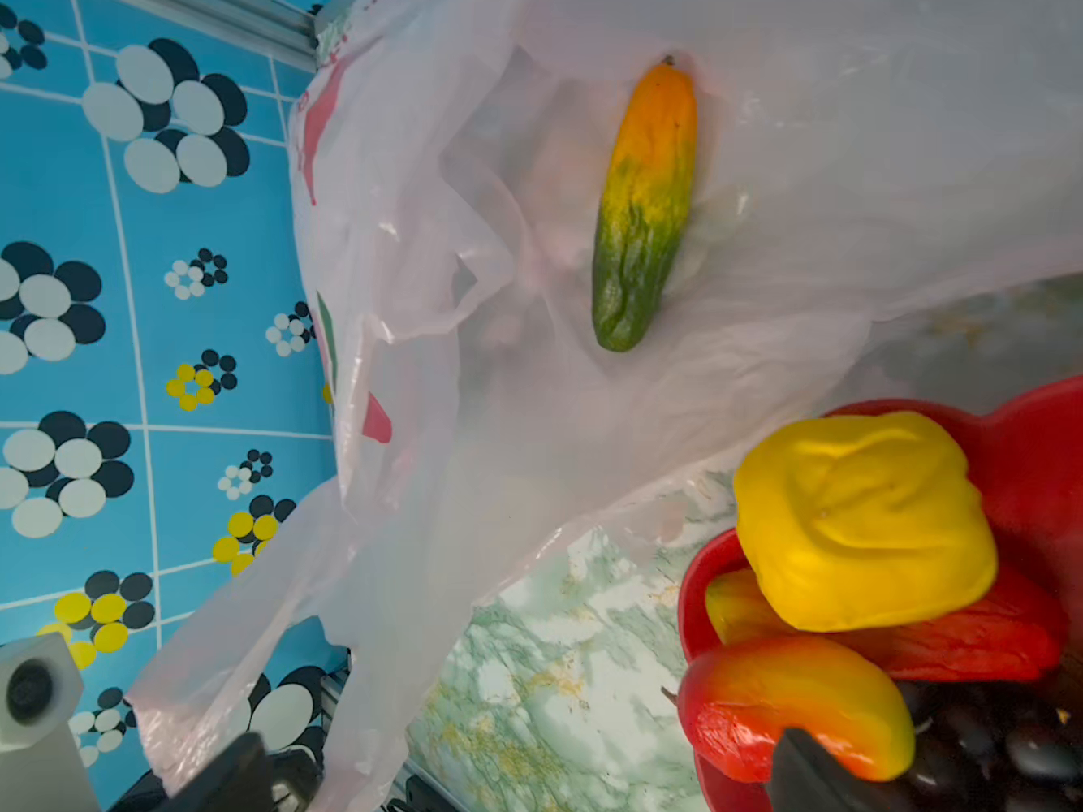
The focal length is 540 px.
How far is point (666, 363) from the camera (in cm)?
31.1
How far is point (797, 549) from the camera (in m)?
0.18
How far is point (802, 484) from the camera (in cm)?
17.9
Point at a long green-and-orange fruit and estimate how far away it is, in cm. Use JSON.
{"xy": [645, 207], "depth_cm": 26.3}
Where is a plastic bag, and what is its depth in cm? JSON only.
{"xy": [958, 136], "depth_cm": 21.5}
